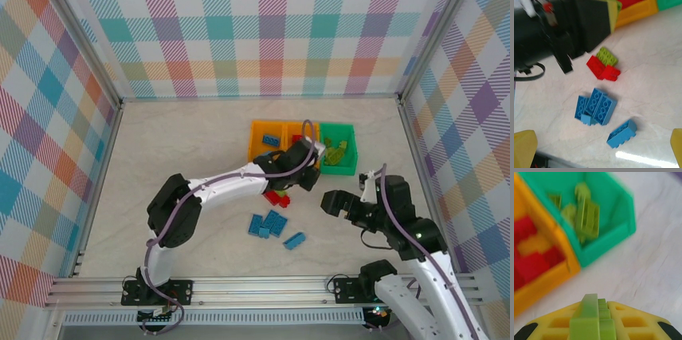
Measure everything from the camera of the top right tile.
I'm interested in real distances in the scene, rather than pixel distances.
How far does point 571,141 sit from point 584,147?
53 millimetres

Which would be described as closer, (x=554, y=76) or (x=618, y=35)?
(x=618, y=35)

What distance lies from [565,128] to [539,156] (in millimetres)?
167

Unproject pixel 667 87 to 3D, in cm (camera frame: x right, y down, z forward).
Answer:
(13.0, 0.6, 25.3)

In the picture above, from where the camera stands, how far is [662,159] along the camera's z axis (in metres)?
0.24

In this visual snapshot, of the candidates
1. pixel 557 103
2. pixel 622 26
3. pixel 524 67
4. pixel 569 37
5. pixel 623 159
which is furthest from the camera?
pixel 557 103

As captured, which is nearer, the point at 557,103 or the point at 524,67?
the point at 524,67

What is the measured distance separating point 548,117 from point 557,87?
0.389 feet

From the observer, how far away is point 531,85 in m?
0.61

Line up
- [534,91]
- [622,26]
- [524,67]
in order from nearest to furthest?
[524,67] → [622,26] → [534,91]

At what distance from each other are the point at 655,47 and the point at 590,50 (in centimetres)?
17.4

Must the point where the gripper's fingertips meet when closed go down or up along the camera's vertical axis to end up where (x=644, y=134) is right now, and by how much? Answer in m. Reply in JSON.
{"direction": "down", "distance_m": 0.065}

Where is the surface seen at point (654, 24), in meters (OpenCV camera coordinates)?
(0.118, -0.126, 0.284)

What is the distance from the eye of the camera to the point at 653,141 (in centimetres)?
25.7

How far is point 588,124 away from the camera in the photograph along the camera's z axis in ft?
1.07

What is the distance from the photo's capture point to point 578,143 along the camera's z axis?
384 millimetres

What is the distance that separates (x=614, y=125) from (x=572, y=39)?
0.23 meters

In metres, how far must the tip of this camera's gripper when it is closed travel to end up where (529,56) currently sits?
0.11

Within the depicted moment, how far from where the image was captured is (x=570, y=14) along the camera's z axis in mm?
134

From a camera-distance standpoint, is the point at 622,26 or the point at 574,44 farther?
the point at 622,26

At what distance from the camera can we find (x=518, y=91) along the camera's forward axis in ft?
2.31

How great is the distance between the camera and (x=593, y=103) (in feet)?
1.11

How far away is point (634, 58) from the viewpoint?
30.4cm

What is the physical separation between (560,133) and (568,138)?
4.1 centimetres

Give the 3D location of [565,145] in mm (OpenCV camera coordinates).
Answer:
(-98, 186, 419)

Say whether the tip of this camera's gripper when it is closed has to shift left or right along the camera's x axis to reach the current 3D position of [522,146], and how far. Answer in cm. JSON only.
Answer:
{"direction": "left", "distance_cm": 4.7}

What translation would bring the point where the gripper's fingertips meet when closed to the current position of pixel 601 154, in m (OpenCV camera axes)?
(0.006, 0.135, 0.238)
